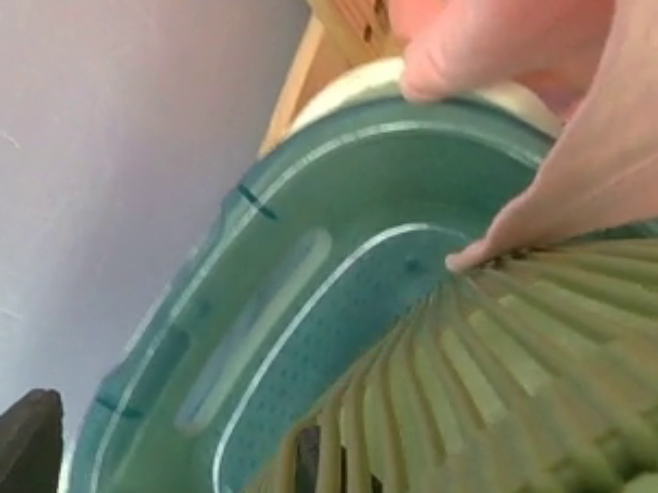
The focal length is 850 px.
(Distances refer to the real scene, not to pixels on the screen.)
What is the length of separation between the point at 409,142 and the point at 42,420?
20.3 cm

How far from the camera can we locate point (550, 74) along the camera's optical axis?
11.07 inches

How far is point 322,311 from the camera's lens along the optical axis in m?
0.379

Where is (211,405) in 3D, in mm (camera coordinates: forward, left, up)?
(358, 51, -68)

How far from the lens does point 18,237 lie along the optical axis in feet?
1.406

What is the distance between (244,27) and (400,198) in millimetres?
255

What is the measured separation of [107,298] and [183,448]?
0.174m

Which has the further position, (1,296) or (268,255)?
(1,296)

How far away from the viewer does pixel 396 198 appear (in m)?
0.341

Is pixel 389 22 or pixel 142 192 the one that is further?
pixel 389 22

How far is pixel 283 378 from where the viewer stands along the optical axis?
38.0cm

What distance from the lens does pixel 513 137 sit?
28.2 centimetres

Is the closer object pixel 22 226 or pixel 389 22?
pixel 22 226

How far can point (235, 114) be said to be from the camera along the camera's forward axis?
1.847 feet

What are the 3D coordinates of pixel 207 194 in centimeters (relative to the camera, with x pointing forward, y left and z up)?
(55.5, 8.1, 3.4)

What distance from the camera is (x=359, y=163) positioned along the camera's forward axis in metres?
0.329

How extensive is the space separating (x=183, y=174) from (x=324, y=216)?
0.658 ft

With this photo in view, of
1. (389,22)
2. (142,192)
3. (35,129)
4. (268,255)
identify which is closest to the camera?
(268,255)

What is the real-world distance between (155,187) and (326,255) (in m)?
0.181

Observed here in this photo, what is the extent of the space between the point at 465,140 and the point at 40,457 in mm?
204

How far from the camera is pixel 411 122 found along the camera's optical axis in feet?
0.994

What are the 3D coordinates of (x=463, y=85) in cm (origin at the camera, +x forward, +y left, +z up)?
(28.3, -4.1, 5.0)

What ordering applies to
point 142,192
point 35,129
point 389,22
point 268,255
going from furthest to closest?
point 389,22, point 142,192, point 35,129, point 268,255
